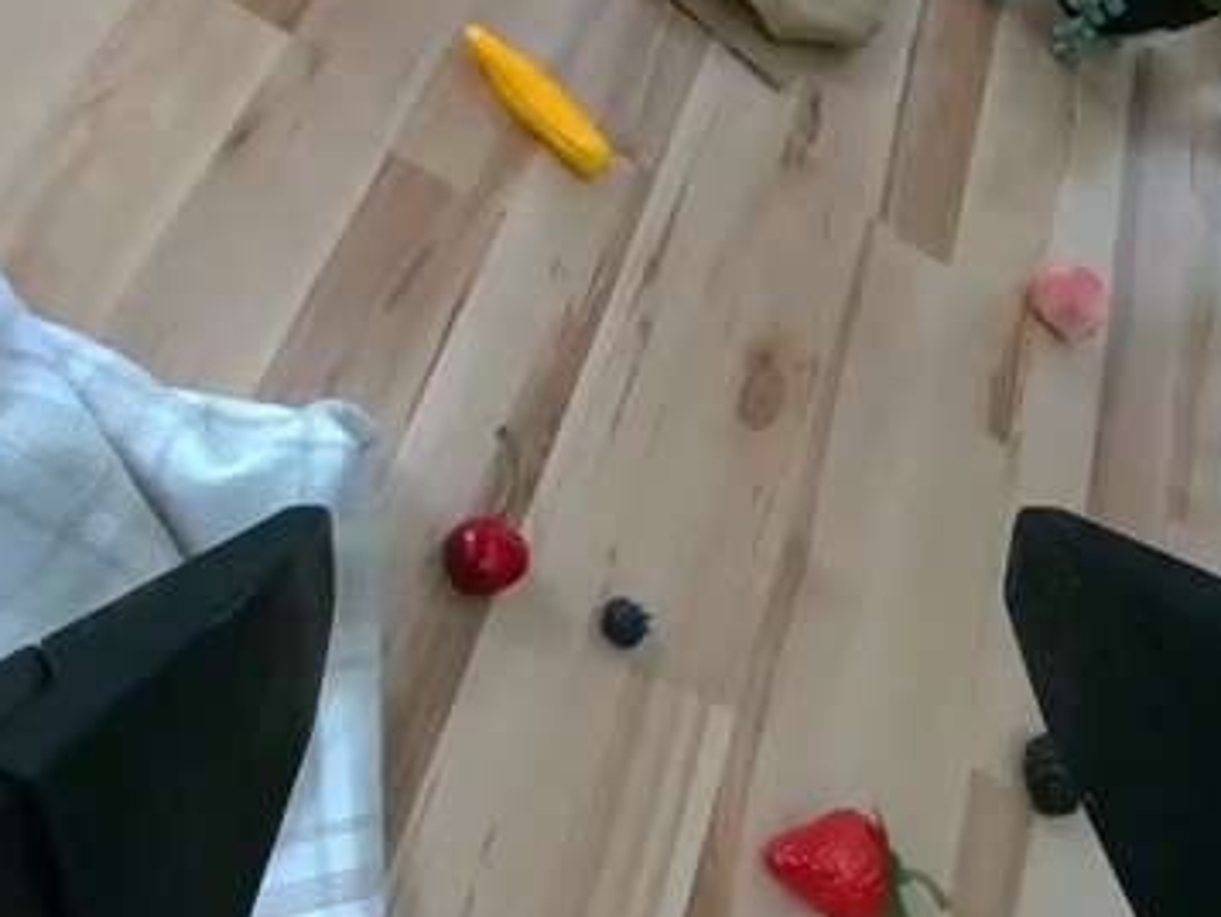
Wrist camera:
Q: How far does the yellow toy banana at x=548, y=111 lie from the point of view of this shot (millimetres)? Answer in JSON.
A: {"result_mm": 379}
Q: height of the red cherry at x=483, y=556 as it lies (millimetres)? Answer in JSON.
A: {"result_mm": 21}
